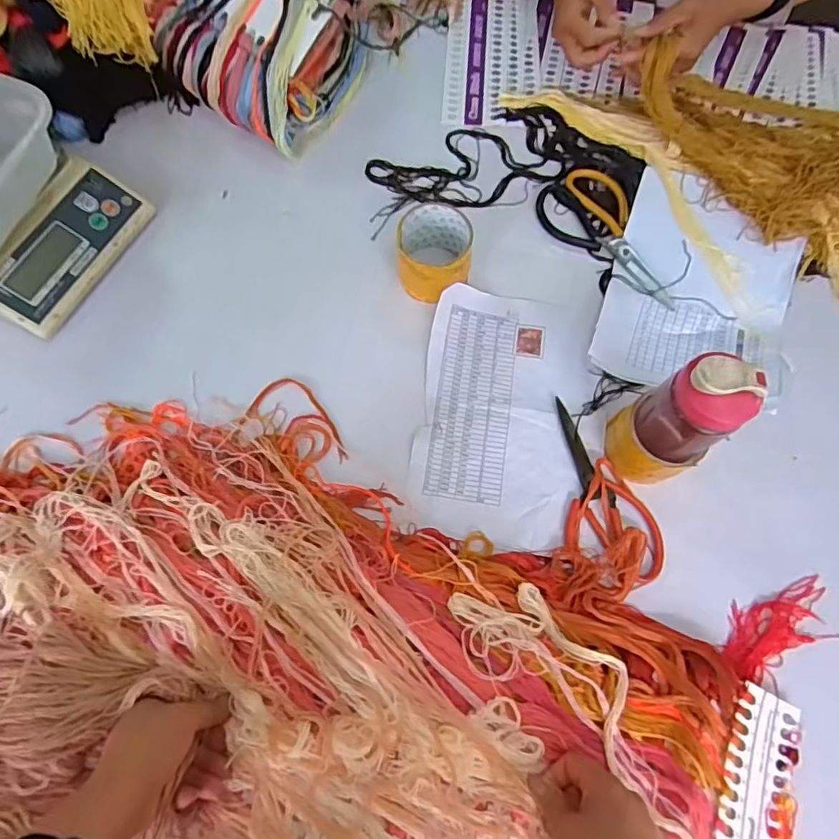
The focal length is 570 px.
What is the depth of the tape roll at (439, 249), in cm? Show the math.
Opposite edges: (433, 205), (433, 303)
Actual size ≈ 11.0 cm
Apparent size = 303 − 205 = 98 px
Distance from the camera = focal length × actual size ÷ apparent size = 570 × 11.0 ÷ 98 = 64.0 cm
